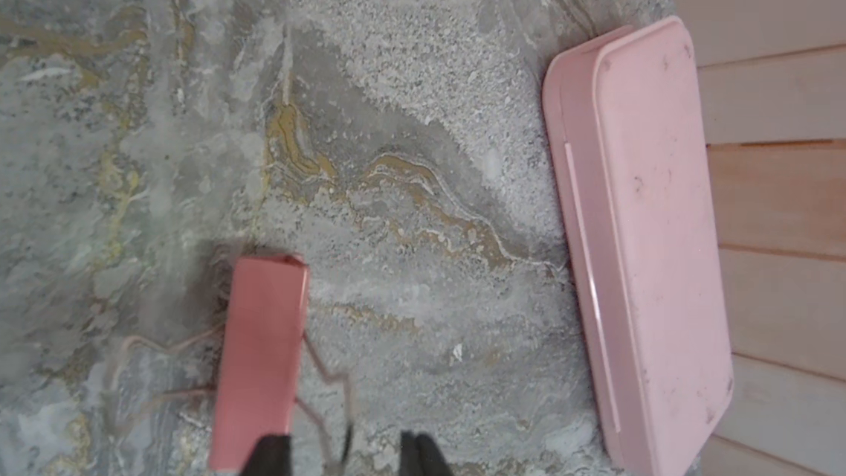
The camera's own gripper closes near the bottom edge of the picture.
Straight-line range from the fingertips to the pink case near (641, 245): 7.1 inches.
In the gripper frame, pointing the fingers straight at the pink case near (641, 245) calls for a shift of 5.0 inches right and 1.4 inches down.
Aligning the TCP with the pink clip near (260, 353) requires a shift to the left.
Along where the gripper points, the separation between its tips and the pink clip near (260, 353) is 1.6 inches.
